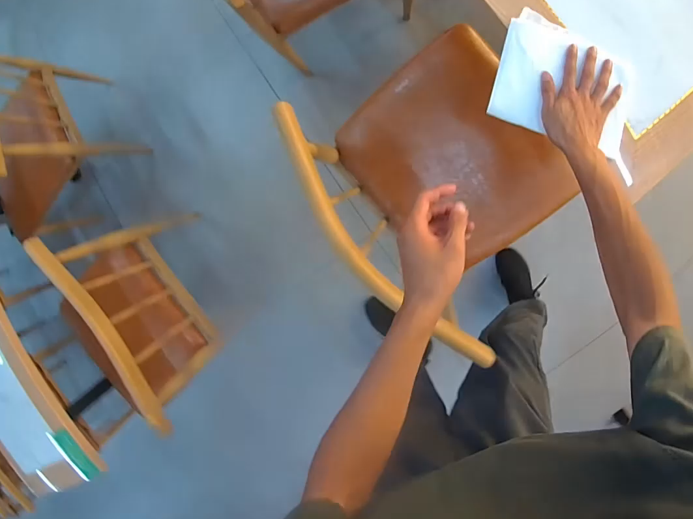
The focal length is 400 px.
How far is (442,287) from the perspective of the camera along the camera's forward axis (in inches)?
15.45

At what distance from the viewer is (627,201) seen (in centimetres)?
36.0

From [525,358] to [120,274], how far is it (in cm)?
97.6

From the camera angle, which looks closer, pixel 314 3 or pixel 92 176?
pixel 314 3

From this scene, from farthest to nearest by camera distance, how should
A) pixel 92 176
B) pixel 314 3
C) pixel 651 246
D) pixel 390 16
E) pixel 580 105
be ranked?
1. pixel 92 176
2. pixel 390 16
3. pixel 314 3
4. pixel 580 105
5. pixel 651 246

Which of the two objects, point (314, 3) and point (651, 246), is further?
point (314, 3)

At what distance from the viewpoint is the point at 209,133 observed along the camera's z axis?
1.275 m

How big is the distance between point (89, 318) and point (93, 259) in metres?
0.392

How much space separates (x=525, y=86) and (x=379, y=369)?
40.3 centimetres

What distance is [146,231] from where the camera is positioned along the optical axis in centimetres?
98.4

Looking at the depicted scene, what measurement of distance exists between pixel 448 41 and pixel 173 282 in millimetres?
884

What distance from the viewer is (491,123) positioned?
732mm

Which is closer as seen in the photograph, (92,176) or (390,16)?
(390,16)

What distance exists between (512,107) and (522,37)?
10.2 centimetres

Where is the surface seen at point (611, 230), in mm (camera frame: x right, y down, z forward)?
(282, -25, 360)

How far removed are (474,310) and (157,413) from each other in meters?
0.893

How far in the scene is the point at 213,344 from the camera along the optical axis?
1.025 meters

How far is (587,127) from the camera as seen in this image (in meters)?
0.426

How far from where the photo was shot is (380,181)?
83.3 cm

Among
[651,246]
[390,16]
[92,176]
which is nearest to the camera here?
[651,246]

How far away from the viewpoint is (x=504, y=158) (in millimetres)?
758

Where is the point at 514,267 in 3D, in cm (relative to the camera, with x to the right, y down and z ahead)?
(54.4, 3.5, 122.6)

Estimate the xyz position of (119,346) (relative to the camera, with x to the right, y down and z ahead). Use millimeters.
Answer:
(-434, 175, 665)
